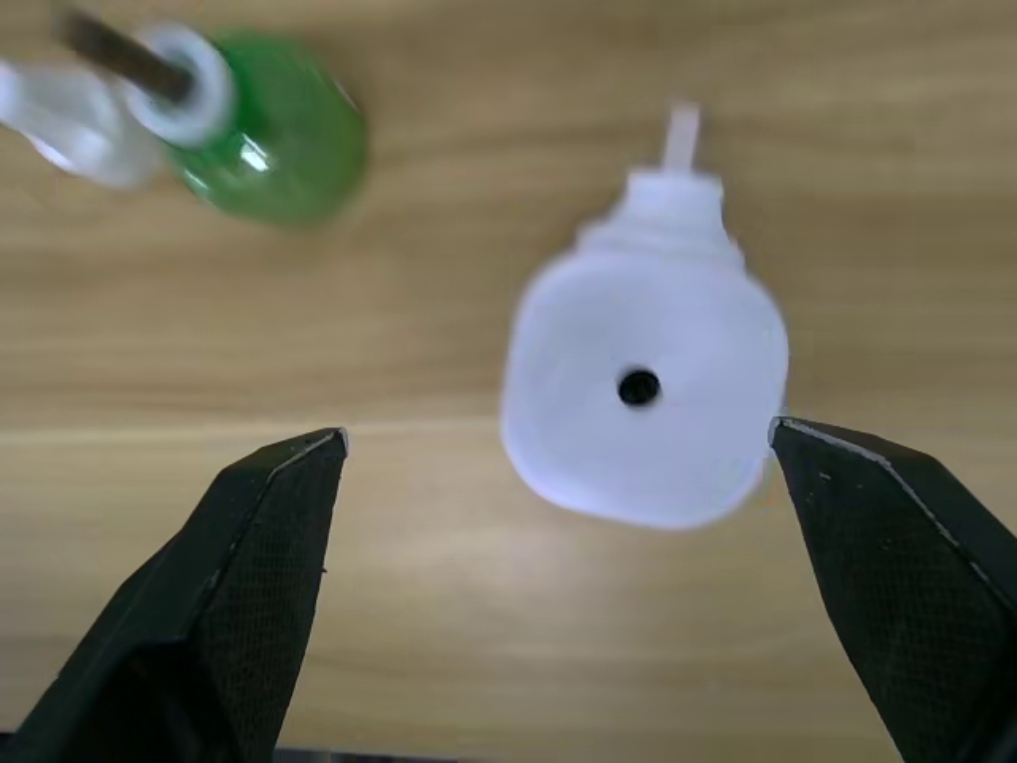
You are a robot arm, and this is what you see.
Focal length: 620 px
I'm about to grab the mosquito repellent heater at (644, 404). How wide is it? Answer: 5.4 centimetres.
